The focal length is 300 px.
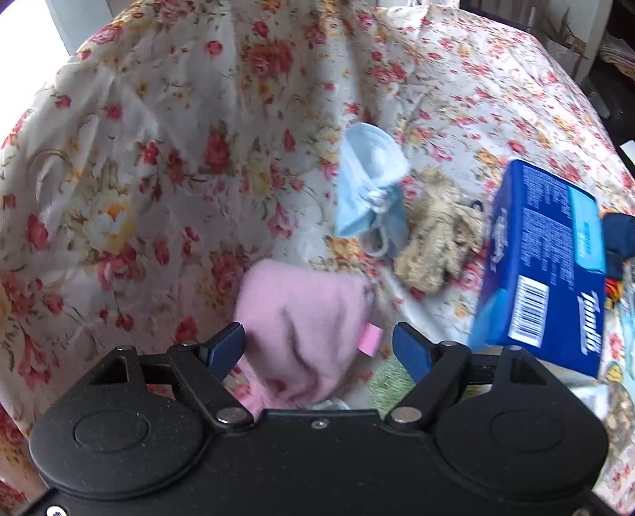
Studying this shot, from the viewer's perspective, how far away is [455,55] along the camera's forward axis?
14.26 inches

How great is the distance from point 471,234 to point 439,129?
0.478 ft

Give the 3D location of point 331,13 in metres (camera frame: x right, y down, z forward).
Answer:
(0.011, -0.241, 0.217)

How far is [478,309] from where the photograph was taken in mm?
182

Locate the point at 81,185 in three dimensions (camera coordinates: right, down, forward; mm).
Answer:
(-110, -34, 101)

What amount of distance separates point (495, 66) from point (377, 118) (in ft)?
0.995

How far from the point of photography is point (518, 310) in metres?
0.133

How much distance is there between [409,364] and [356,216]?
0.089 meters

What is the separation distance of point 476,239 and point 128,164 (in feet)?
0.740

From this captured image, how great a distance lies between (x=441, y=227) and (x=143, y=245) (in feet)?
0.596

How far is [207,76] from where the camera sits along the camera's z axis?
5.61 inches

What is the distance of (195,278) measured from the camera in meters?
0.166

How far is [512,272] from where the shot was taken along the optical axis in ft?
0.476

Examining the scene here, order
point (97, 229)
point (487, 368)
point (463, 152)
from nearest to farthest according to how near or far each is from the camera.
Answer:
1. point (487, 368)
2. point (97, 229)
3. point (463, 152)

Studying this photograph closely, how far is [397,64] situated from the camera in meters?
0.288

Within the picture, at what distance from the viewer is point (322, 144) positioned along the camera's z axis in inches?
9.11

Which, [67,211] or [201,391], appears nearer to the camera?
[201,391]

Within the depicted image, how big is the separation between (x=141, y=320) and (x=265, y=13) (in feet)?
0.751

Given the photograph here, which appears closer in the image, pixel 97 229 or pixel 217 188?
pixel 97 229

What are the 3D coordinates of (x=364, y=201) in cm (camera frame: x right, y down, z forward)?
(2.5, -3.3, 16.4)

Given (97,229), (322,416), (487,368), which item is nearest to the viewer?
(322,416)

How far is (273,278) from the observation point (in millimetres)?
167

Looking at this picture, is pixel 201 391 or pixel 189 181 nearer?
pixel 201 391
